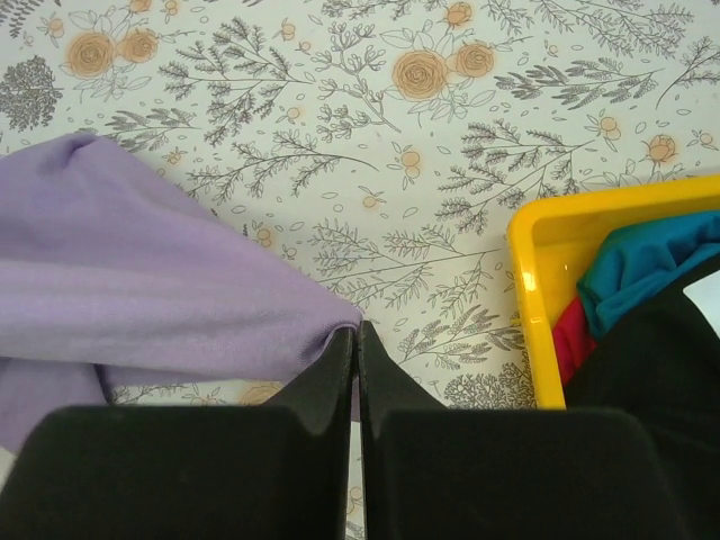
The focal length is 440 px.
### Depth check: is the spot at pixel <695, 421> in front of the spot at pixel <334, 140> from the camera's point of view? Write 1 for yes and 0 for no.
1

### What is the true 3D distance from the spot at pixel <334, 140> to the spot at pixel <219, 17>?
It's about 14.1 centimeters.

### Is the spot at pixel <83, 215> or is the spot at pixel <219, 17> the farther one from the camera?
The spot at pixel <219, 17> is the farther one.

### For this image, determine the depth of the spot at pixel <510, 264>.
Looks like 29.5 centimeters.

